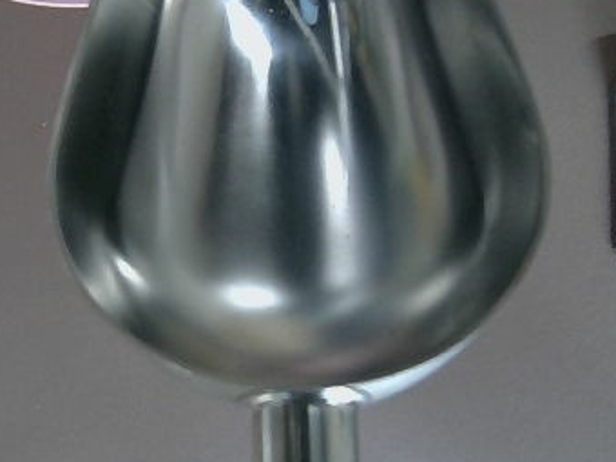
[request] Which is the closer of the two, the spot at pixel column 15, row 243 or the spot at pixel column 435, row 321?
[reply] I'd say the spot at pixel column 435, row 321.
[request] how far the spot at pixel column 187, row 263 from the spot at pixel column 258, row 428
I need it in inches. Round it.
[reply] Somewhere around 1 inch.
[request] Is the spot at pixel column 528, row 212 more remote from the camera than the spot at pixel column 0, row 243?
[reply] nope
[request] The spot at pixel column 187, row 263 is how far from the camera? I need it in inches. Round it.
[reply] It's about 4 inches away.
[request] Is the spot at pixel column 258, row 428 less than 8 inches away from where the picture was taken?
[reply] yep
